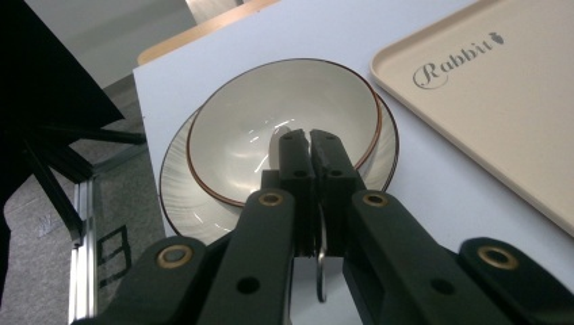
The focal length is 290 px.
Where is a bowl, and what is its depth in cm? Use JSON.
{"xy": [305, 94], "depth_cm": 21.3}
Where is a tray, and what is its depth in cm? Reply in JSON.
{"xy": [479, 71], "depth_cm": 25.8}
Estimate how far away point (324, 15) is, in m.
0.39
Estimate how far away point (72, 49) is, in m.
1.50
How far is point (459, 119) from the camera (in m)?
0.23
